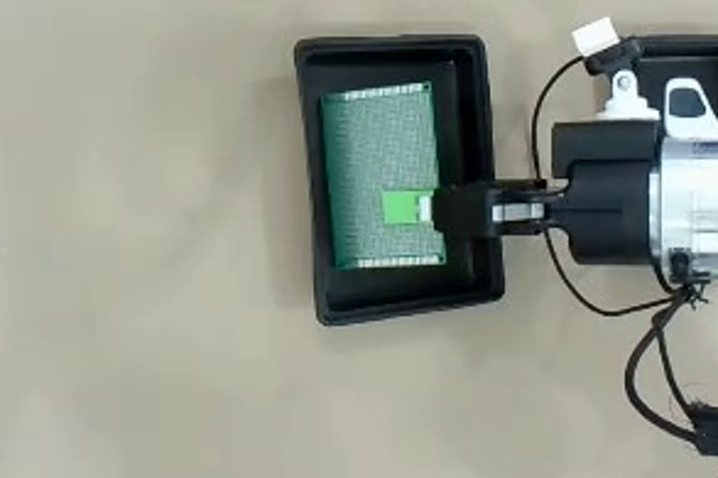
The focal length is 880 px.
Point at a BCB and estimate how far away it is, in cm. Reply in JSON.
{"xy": [378, 170], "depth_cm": 61.8}
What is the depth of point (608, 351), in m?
0.71
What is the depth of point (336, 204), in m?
0.61
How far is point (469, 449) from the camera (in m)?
0.66
